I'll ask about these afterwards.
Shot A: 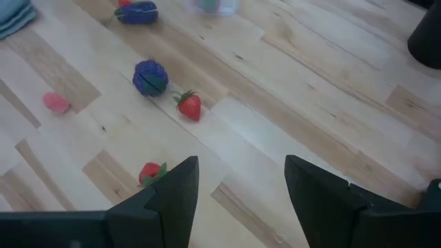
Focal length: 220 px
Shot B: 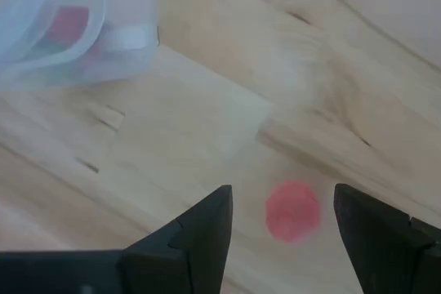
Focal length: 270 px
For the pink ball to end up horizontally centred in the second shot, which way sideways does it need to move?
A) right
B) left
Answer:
B)
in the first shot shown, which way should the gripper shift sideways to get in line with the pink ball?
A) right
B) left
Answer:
B)
